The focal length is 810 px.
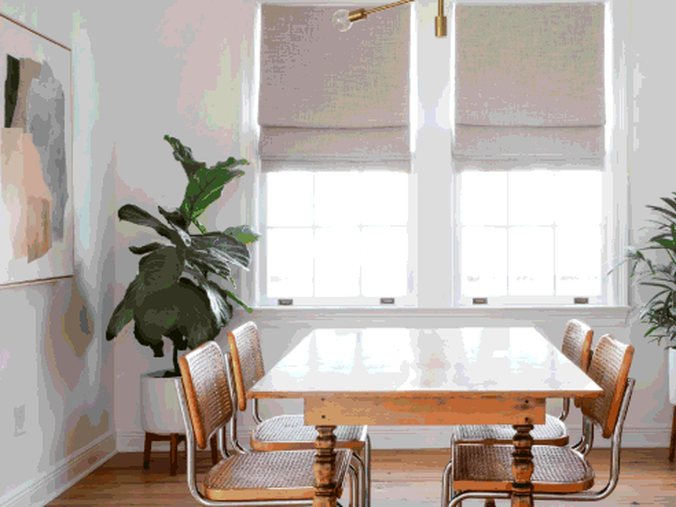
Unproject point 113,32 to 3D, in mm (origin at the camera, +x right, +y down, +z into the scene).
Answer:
(-1358, -1362, 5190)

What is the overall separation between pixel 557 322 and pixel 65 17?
330cm

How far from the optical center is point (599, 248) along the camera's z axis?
16.6 ft

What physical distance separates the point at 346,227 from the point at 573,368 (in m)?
2.61

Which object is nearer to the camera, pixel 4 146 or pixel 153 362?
pixel 4 146

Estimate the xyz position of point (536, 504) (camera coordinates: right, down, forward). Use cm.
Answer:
(94, 119, 378)

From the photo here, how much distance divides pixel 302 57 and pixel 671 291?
2656 mm

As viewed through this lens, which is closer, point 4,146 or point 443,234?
point 4,146

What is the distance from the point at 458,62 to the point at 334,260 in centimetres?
148

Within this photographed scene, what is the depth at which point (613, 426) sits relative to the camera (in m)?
2.62

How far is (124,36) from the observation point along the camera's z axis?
523 cm

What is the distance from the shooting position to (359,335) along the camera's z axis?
3764 mm

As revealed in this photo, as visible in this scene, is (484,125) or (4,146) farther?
(484,125)

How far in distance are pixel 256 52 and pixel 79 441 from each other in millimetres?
2505

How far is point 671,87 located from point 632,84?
241 millimetres

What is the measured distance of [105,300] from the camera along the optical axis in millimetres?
5116

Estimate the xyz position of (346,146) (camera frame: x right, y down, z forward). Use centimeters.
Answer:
(6, -67, 513)

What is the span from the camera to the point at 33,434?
4195 mm

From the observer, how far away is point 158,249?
4.58m

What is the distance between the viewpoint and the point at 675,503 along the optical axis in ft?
12.7

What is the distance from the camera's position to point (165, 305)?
14.6 ft
